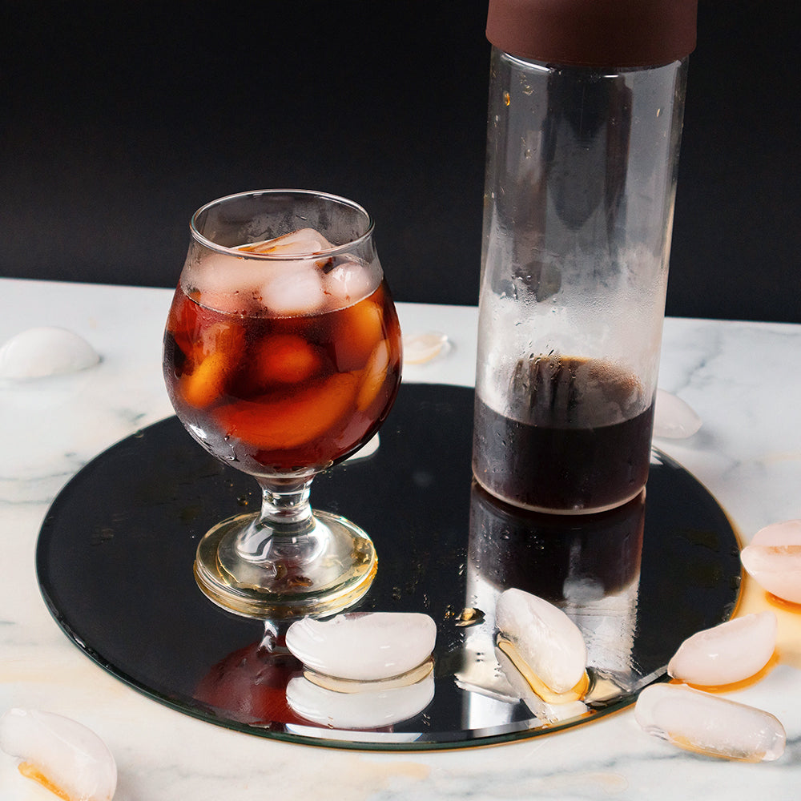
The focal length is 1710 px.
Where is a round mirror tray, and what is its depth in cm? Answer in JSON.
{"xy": [420, 572], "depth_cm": 68.8}
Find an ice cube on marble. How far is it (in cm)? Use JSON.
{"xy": [363, 644], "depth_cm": 62.6}
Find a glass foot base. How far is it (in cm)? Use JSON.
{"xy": [286, 568], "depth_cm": 68.3}
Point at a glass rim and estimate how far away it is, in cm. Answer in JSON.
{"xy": [282, 256], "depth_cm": 62.3}
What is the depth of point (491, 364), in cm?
72.7
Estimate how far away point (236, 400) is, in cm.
63.5
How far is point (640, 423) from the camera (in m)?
0.721
